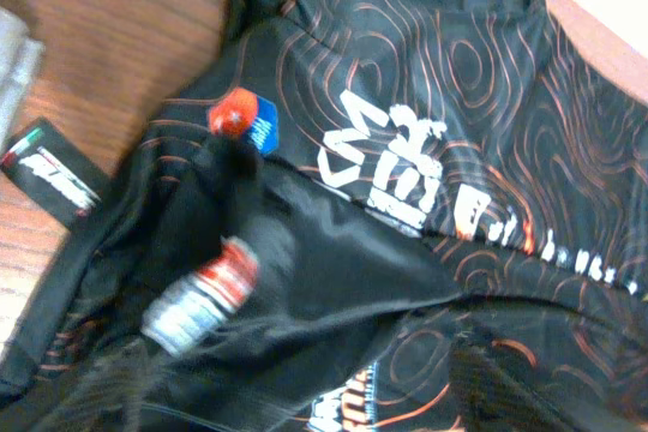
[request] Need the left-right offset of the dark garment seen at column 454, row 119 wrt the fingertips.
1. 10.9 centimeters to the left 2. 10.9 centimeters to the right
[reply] 2
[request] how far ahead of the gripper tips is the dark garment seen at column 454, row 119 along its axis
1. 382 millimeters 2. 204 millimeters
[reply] 2
